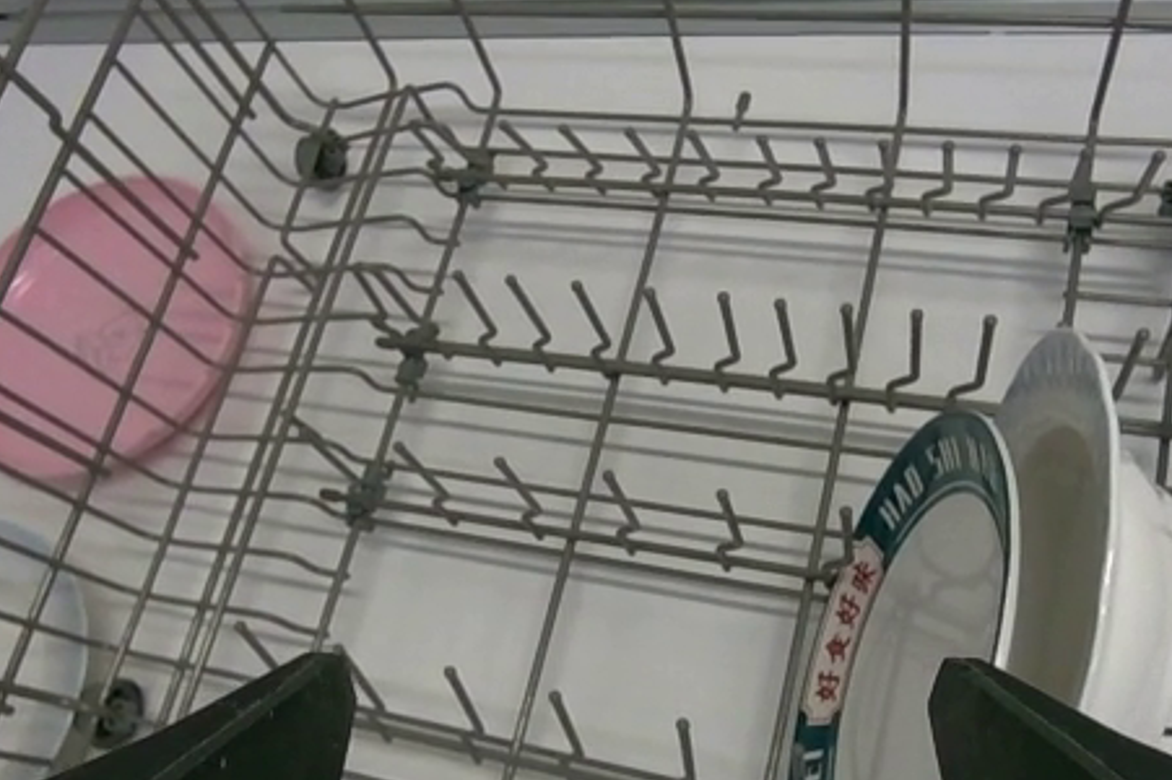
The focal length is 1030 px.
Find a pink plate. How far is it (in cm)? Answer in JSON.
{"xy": [68, 310], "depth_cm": 61.9}
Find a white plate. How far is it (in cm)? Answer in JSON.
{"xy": [923, 591], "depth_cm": 35.9}
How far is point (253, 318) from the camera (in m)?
0.57
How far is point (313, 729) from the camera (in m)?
0.13
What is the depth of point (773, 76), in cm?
55.2
